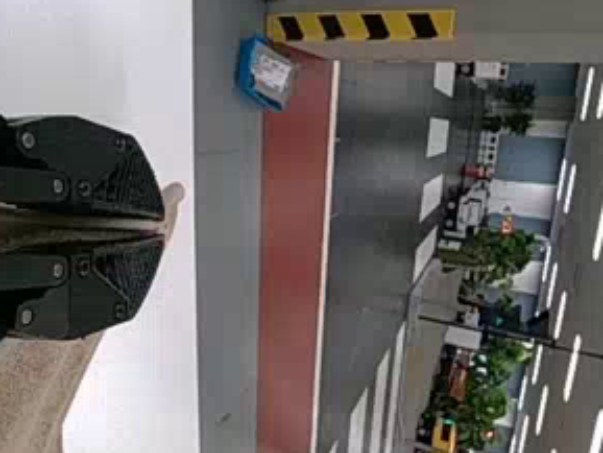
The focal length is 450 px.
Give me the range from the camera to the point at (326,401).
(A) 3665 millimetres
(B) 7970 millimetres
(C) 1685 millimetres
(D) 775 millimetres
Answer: A
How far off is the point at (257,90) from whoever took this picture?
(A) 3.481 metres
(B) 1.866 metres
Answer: B
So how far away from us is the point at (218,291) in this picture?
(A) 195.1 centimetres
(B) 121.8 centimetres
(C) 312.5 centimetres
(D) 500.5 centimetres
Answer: A
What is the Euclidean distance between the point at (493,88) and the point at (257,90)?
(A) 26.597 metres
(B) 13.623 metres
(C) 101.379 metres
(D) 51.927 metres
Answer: B
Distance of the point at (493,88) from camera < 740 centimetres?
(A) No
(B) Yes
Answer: A
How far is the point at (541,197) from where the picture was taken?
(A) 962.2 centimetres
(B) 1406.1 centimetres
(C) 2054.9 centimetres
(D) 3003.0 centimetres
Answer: B
